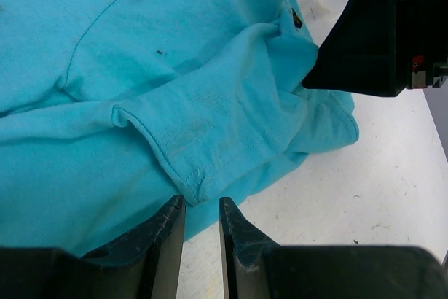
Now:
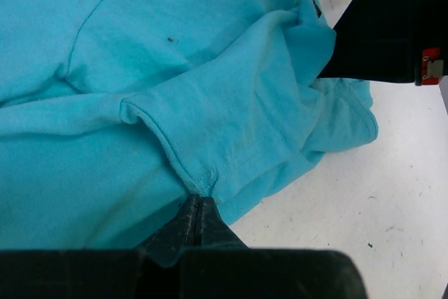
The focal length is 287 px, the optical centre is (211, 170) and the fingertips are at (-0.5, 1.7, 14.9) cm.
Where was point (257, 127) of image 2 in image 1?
[240, 130]
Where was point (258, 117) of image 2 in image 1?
[241, 121]
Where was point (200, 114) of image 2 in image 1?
[185, 118]
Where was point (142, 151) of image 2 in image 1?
[133, 152]
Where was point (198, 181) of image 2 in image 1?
[186, 179]
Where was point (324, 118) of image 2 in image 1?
[307, 121]
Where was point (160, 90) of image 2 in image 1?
[148, 96]
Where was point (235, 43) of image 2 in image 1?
[219, 53]
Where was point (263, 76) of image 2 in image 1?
[244, 83]
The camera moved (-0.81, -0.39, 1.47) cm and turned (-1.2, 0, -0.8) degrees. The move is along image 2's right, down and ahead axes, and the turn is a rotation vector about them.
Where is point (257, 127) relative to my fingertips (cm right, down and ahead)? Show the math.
Match in image 1: (240, 130)
Lens distortion: small
Corrected for the turn = (240, 130) rotated by (1.2, 0, 0.8) degrees = (241, 124)
Parallax in x = 241 − 257 = -16 px
Pixels from centre = 241 − 211 = 30 px
Depth = (focal length × move right − pixels from centre × move ahead) / parallax = (287 × (-0.81) − 30 × 1.47) / (-16) = (-232.47 − 44.1) / (-16) = -276.57 / (-16) = 17.3 cm
Right of the camera = (x − centre x) × depth / focal length = (257 − 211) × 17.3 / 287 = 2.8 cm
Down from the camera = (y − centre y) × depth / focal length = (127 − 170) × 17.3 / 287 = -2.6 cm
Offset = (right, down, depth) − fingertips = (2.8, -2.6, 17.3) − (-0.5, 1.7, 14.9) = (3.3, -4.3, 2.4) cm
Is that point where the fingertips would close? no
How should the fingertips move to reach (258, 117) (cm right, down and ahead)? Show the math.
Match in image 1: (241, 121)
Lens distortion: small
Corrected for the turn = (241, 121) rotated by (1.2, 0, 0.8) degrees = (242, 115)
Parallax in x = 242 − 258 = -16 px
Pixels from centre = 242 − 211 = 31 px
Depth = (focal length × move right − pixels from centre × move ahead) / parallax = (287 × (-0.81) − 31 × 1.47) / (-16) = (-232.47 − 45.57) / (-16) = -278.04 / (-16) = 17.4 cm
Right of the camera = (x − centre x) × depth / focal length = (258 − 211) × 17.4 / 287 = 2.8 cm
Down from the camera = (y − centre y) × depth / focal length = (117 − 170) × 17.4 / 287 = -3.2 cm
Offset = (right, down, depth) − fingertips = (2.8, -3.2, 17.4) − (-0.5, 1.7, 14.9) = (3.3, -4.9, 2.5) cm
Is that point where the fingertips would close? no
